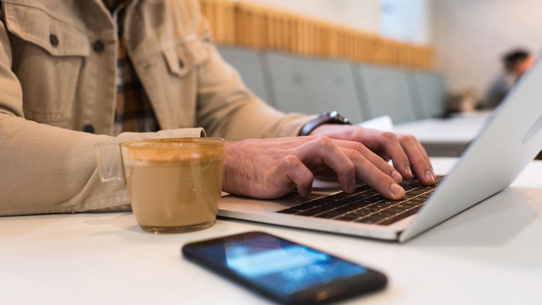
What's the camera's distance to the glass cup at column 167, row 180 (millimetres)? That's 495 mm.
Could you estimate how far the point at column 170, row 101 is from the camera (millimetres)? 972 mm or so.
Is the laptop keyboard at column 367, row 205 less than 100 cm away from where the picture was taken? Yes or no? Yes
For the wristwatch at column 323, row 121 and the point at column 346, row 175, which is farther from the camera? The wristwatch at column 323, row 121, by depth.
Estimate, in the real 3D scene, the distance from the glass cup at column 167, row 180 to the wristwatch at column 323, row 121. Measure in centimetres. Roughly 32.5 cm in a straight line.
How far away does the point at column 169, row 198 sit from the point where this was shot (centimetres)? Maybe 49.6 cm.
